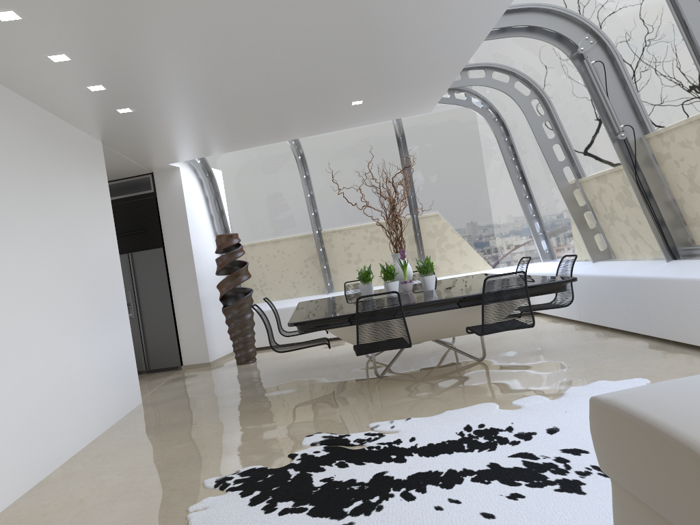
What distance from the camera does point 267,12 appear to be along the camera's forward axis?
13.2 feet

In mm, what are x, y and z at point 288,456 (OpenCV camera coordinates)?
(-394, 1248, 3903)

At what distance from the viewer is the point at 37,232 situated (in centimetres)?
479

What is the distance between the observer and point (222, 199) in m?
9.71

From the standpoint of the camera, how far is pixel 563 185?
7243mm

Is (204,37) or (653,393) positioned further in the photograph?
(204,37)

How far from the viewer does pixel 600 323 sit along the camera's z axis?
6743 mm

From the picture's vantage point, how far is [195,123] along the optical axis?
21.3 feet

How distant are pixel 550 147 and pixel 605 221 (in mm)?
1085

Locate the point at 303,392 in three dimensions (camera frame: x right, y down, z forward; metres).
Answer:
(-0.45, 1.26, 5.87)

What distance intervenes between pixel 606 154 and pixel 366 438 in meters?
4.32

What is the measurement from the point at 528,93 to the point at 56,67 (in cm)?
537

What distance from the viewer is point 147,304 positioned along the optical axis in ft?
29.2

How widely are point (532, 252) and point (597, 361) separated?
4.19m

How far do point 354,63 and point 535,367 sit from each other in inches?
123

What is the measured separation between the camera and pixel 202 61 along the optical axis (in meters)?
4.71

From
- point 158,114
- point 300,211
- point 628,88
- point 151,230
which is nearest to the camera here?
point 628,88

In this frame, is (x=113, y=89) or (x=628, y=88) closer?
(x=113, y=89)

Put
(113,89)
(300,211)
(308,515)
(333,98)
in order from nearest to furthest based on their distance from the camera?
(308,515)
(113,89)
(333,98)
(300,211)

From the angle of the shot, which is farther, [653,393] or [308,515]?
[308,515]

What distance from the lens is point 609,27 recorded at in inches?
213

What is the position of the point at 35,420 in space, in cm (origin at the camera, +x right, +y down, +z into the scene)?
(-223, 112, 429)

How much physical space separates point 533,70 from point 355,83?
2.32 metres
